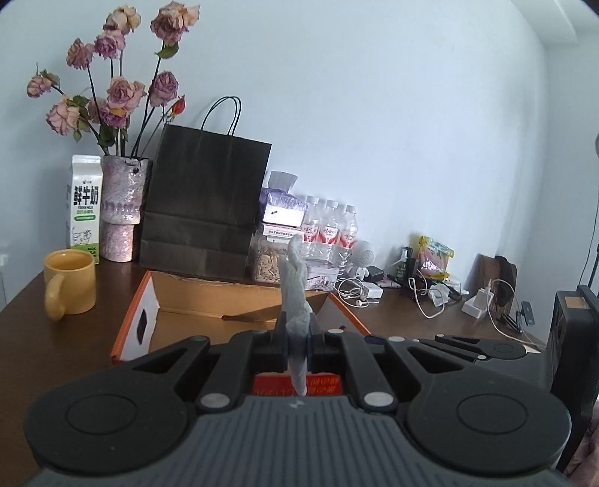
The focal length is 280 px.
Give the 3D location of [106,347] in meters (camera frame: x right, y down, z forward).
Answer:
(-0.255, 0.131, 0.293)

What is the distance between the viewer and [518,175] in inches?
43.13

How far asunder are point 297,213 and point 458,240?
0.791 metres

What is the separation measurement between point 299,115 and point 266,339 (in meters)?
0.698

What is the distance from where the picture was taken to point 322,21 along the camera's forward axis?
23.94 inches

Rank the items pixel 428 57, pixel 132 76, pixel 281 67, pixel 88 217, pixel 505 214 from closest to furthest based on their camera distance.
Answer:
pixel 88 217 → pixel 132 76 → pixel 281 67 → pixel 428 57 → pixel 505 214

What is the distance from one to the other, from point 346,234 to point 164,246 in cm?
48.7

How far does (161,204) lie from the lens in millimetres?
551

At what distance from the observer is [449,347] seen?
0.626 feet

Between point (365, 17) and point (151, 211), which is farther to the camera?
point (365, 17)

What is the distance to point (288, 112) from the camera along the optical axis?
26.41 inches

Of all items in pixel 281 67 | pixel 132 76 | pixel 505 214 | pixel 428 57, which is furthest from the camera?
pixel 505 214

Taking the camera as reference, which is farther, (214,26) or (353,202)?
(353,202)

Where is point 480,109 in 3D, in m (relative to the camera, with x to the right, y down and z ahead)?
(0.778, -0.596, 0.890)

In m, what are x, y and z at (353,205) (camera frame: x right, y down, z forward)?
(0.166, -0.132, 0.816)

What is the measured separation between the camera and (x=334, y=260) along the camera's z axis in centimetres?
80.5

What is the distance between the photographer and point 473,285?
113.7 centimetres

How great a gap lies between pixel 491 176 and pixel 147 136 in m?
1.314

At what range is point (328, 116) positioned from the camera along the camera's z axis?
707 mm

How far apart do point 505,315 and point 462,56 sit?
3.354 feet

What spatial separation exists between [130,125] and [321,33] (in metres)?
0.569

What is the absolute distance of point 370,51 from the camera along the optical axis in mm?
680

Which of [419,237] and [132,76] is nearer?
[132,76]
